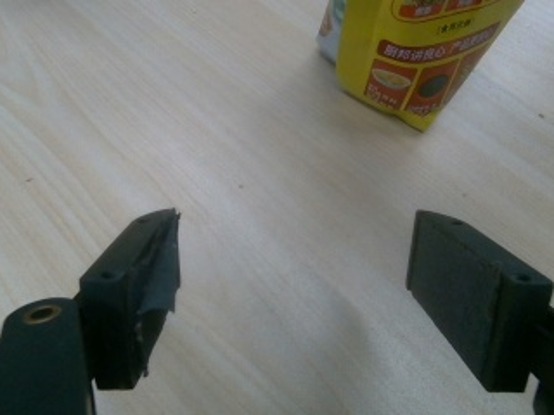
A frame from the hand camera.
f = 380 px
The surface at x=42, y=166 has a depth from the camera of 15.1cm.
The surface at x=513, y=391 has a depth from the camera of 7.4cm.
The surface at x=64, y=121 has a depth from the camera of 16.3cm.
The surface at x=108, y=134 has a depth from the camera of 16.1cm.
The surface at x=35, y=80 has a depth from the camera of 17.2cm.
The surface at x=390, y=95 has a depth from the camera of 16.4cm.
